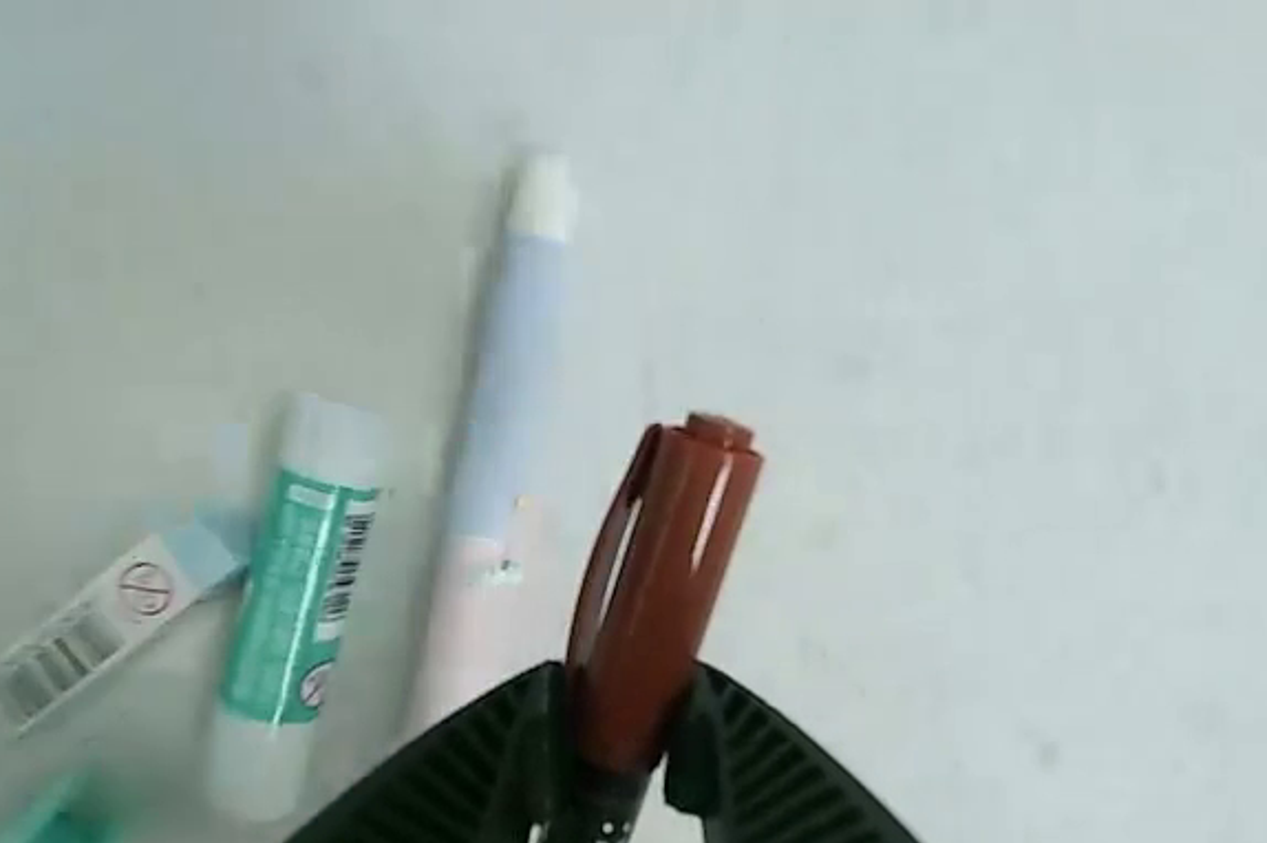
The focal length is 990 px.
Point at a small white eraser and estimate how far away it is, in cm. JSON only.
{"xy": [118, 621], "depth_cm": 20.4}
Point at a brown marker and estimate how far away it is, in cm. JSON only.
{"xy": [658, 555], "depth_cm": 12.5}
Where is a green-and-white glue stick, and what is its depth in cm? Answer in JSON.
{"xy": [294, 599], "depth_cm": 19.1}
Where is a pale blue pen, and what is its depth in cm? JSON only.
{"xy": [493, 442], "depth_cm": 20.4}
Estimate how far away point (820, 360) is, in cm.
20.4
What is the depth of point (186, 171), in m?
0.193
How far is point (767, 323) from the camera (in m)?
0.202
